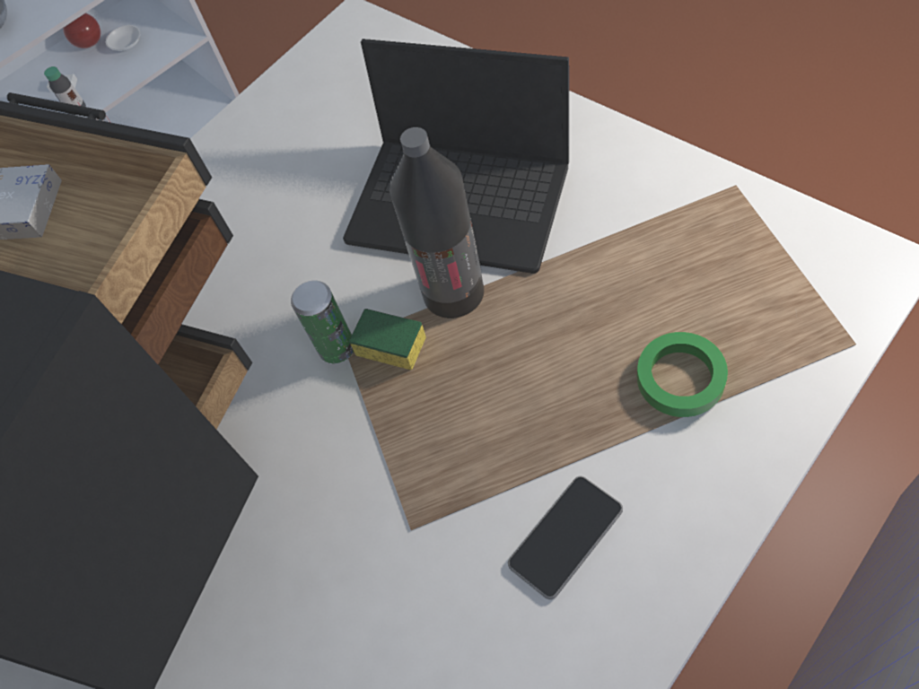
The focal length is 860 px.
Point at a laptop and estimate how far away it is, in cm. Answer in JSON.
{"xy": [479, 133], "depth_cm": 130.0}
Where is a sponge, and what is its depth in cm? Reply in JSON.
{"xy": [388, 338], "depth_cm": 115.3}
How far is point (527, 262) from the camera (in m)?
1.218
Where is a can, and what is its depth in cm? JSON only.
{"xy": [322, 321], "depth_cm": 109.7}
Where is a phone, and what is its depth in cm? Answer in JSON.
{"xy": [564, 537], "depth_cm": 102.0}
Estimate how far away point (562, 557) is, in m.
1.009
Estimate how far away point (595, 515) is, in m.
1.029
